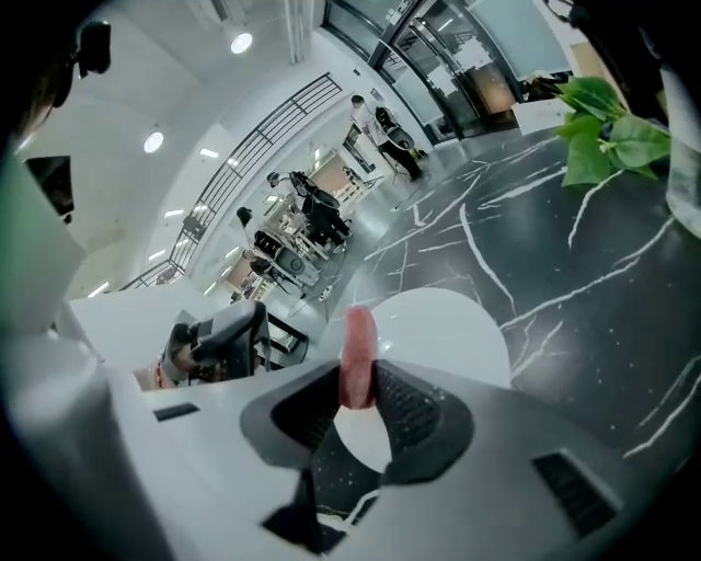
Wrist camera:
Depth estimate for the meat at column 357, row 355, please. Give it in meters. No need to be exact.
=> Around 0.1 m
Which of the plate at column 450, row 328 or the spot at column 209, row 237 is the shorter distance from the camera?
=> The plate at column 450, row 328
Less than 1 m between the lens and the spot at column 481, row 148?
=> No
Can you tell me which is farther away, the spot at column 374, row 239 or the spot at column 345, row 239?
=> The spot at column 345, row 239
